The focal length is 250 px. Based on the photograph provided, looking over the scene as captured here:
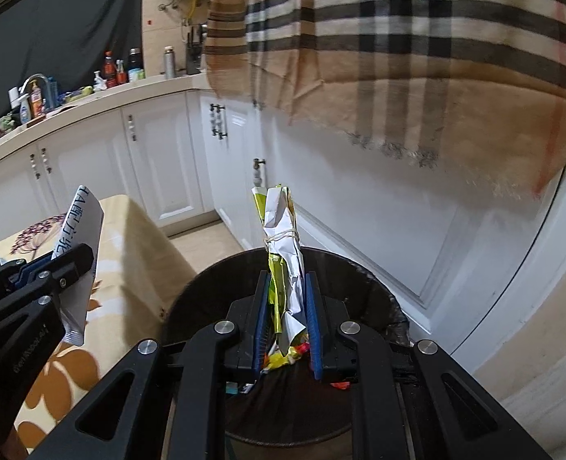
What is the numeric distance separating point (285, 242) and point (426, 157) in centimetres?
17.6

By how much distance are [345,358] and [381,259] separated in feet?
1.071

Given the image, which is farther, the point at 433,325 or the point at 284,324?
the point at 433,325

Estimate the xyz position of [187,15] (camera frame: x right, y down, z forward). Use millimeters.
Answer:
(-603, -1299, 1032)

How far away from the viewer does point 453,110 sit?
0.163m

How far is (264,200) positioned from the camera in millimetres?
143

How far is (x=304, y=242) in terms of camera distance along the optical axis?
0.558m

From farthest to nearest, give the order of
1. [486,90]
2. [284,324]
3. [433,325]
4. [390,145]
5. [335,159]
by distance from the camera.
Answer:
1. [335,159]
2. [433,325]
3. [390,145]
4. [486,90]
5. [284,324]

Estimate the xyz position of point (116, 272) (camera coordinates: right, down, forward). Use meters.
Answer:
(-0.173, 0.046, 0.219)

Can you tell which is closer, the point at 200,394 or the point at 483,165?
the point at 200,394

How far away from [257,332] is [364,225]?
327 mm

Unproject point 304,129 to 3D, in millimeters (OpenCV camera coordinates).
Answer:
(38, -178, 421)

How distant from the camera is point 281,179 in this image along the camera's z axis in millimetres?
560

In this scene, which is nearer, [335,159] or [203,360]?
[203,360]

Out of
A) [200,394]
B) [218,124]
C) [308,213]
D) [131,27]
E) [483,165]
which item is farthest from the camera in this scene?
[131,27]

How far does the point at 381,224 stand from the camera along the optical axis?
345 mm

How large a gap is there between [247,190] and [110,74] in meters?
1.290

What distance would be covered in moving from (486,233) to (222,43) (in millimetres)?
557

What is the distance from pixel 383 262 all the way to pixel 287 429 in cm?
27.8

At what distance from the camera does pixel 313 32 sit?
0.243 metres

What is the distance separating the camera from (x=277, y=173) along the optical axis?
1.860ft

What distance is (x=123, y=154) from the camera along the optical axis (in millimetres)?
904

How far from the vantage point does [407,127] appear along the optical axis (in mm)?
208
